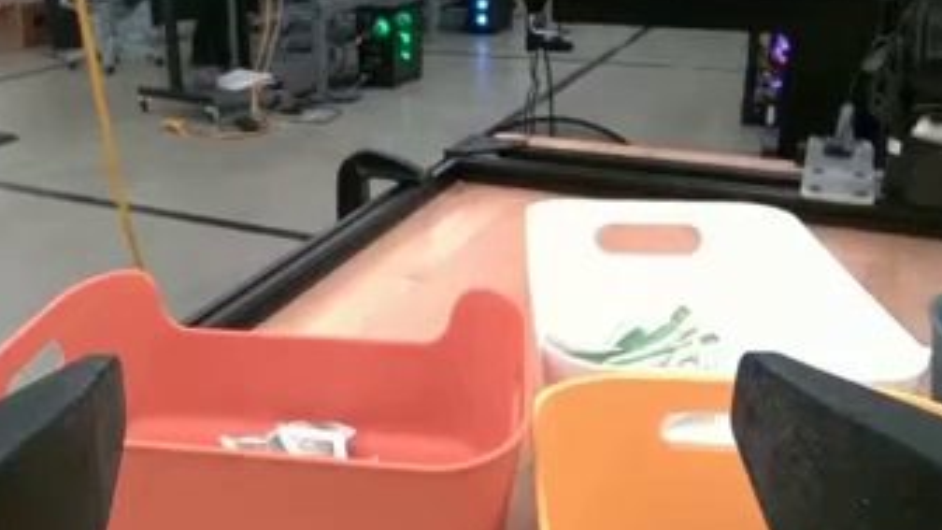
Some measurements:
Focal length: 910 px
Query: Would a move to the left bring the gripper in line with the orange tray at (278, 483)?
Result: Yes
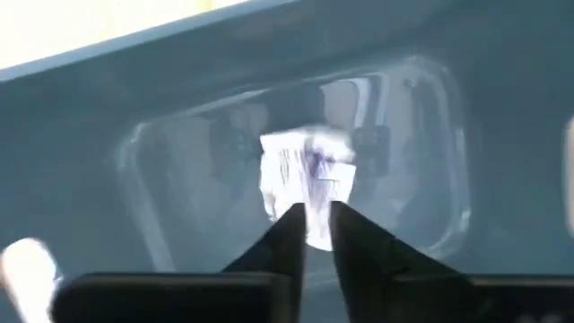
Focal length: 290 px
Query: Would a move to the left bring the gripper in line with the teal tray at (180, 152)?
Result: Yes
